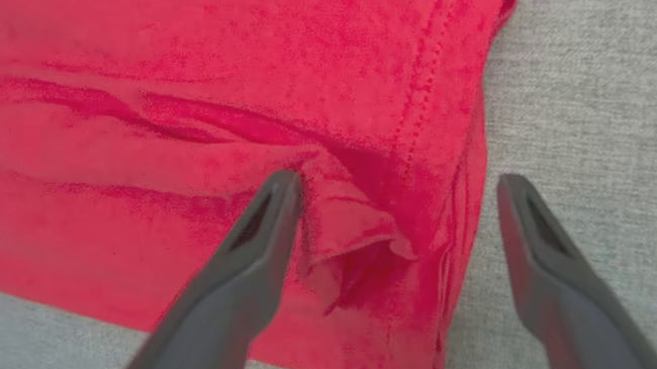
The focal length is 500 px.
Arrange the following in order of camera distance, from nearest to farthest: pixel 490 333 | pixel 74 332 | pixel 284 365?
pixel 490 333
pixel 284 365
pixel 74 332

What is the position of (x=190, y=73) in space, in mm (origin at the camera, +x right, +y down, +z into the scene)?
(-42, -34, 154)

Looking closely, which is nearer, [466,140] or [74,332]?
[466,140]

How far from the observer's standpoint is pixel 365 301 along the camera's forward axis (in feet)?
0.47

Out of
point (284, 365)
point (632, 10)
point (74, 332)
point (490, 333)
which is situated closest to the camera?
point (632, 10)

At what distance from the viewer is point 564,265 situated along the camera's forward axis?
0.259ft

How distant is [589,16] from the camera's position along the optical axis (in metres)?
0.12

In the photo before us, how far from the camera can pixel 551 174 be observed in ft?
0.43

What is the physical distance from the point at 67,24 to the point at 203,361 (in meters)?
0.14

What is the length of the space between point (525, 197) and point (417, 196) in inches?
1.52

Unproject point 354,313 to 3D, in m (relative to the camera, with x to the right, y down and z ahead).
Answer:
(0.008, 0.037, 0.145)

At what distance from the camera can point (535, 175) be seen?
13.2 centimetres

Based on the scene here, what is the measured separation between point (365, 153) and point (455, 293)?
4.8 centimetres

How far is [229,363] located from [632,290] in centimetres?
10.6

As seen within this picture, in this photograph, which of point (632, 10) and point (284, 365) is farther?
point (284, 365)

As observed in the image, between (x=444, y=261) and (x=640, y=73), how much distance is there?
0.07 metres

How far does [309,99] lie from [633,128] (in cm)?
8.7

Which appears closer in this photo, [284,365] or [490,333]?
[490,333]

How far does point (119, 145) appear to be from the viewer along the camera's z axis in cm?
16.5

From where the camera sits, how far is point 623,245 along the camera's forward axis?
12.5cm

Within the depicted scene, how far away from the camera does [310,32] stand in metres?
0.14

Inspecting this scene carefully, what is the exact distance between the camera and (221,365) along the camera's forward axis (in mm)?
75

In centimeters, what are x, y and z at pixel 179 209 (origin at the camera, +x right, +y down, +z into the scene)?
(-4.8, 0.8, 16.7)
